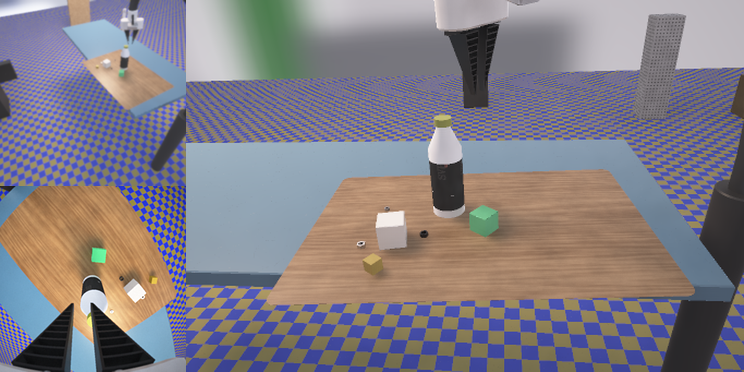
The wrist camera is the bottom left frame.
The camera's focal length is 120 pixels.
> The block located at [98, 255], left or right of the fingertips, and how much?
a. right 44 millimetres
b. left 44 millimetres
a. right 44 millimetres
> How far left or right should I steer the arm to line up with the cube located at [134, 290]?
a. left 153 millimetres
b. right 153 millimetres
b. right 153 millimetres
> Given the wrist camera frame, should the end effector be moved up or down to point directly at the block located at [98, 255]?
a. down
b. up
b. up
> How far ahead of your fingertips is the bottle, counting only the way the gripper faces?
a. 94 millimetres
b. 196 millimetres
a. 94 millimetres
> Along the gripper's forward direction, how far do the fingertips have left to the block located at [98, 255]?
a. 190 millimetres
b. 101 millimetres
a. 190 millimetres
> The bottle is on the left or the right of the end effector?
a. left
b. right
b. right
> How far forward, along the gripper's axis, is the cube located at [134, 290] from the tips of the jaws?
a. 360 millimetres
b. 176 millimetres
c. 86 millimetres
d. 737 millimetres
b. 176 millimetres
